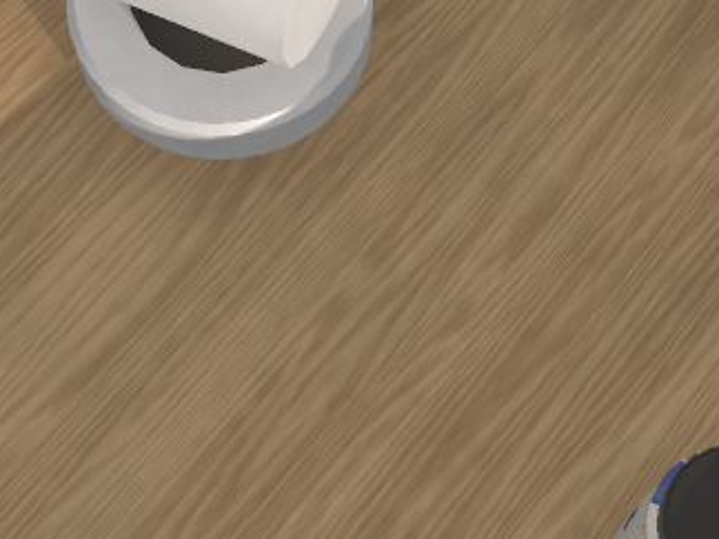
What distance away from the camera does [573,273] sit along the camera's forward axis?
753mm

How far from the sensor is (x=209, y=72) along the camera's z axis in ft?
2.438

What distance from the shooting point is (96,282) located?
0.749m

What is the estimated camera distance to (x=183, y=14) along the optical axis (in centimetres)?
66.0

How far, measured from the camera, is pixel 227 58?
2.396ft

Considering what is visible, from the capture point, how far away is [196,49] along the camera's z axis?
28.52 inches
